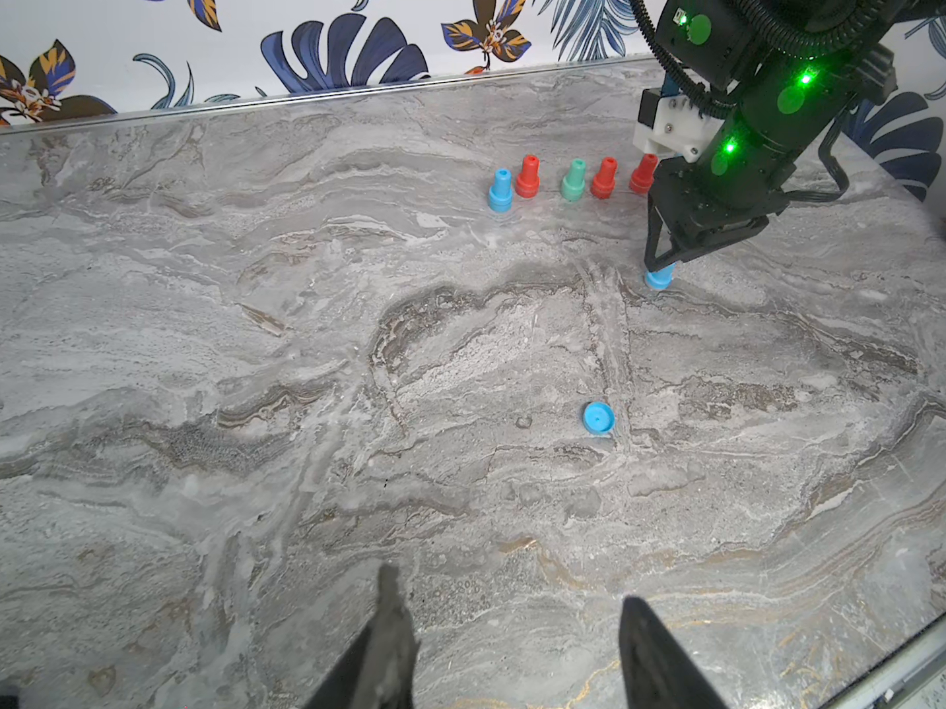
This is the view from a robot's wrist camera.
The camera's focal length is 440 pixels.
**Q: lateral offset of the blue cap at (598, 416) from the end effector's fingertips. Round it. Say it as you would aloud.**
right by seven centimetres

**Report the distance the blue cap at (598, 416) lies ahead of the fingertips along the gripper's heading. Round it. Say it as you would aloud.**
twenty-six centimetres

